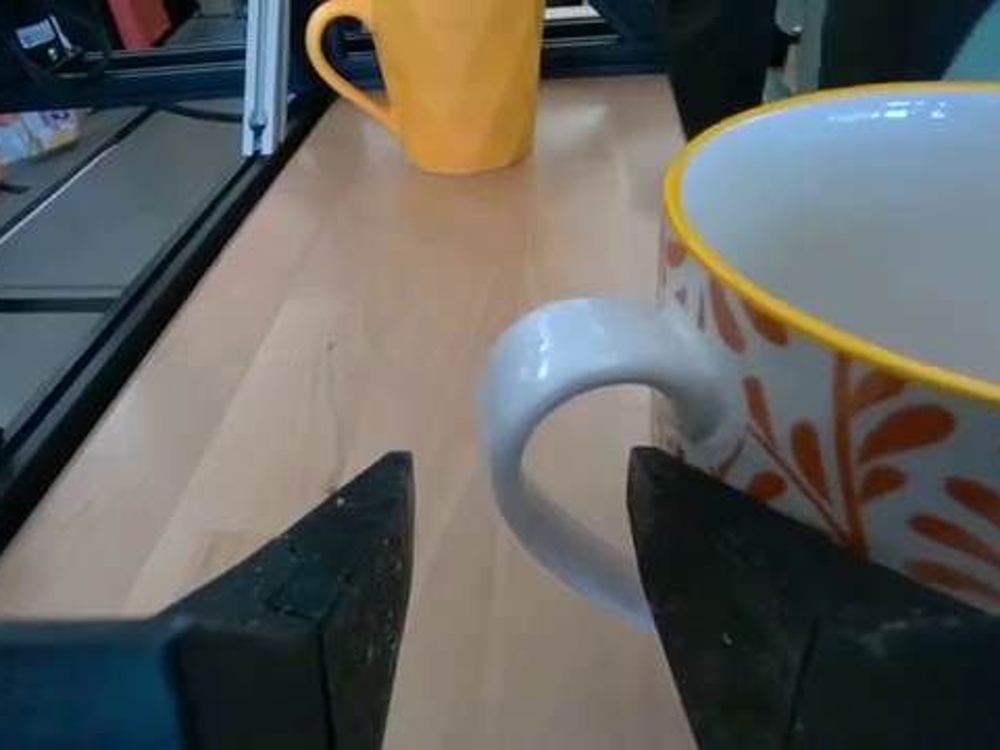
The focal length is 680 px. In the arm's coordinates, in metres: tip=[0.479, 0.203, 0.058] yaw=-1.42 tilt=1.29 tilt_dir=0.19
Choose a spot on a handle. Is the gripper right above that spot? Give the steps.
Handle: pixel (569, 446)
Going straight down, the gripper lands at: (521, 490)
Error right in the image ≈ 0.015 m
Error up in the image ≈ 0.074 m
Image right, in the arm's axes = (cos(yaw), sin(yaw)) = (cos(-1.42), sin(-1.42)) = (0.150, -0.989)
Image up, in the arm's axes = (-sin(yaw), cos(yaw)) = (0.989, 0.150)
Move = error right × image right + error up × image up = 0.015 × (0.150, -0.989) + 0.074 × (0.989, 0.150) = (0.075, -0.004) m
New position = tip + move = (0.479, 0.203) + (0.075, -0.004) = (0.554, 0.199) m
Length of the move = √(0.075² + (-0.004)²) = 0.075 m
Lined up (within 0.02 m)? 0.075 ≥ 0.02, so no
